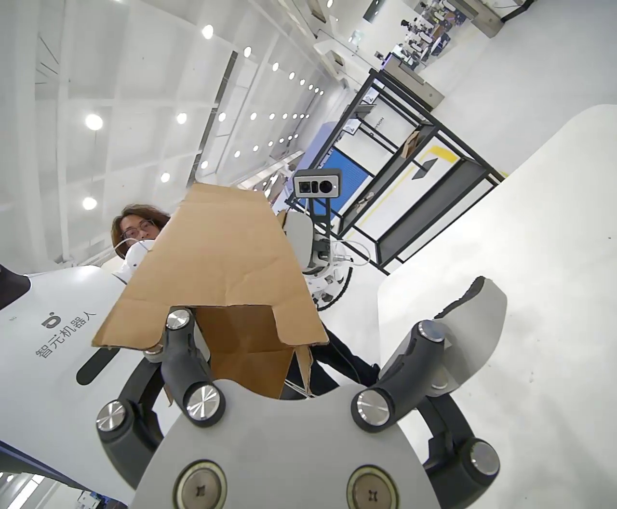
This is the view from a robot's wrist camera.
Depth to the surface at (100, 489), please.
Around 28.7 cm.
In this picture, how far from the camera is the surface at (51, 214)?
Estimated at 304.3 cm.
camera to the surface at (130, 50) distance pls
I'd estimate 277.1 cm.
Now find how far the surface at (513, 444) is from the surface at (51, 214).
My estimate is 453.5 cm.
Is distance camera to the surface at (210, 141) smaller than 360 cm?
no
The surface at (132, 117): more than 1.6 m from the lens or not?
yes
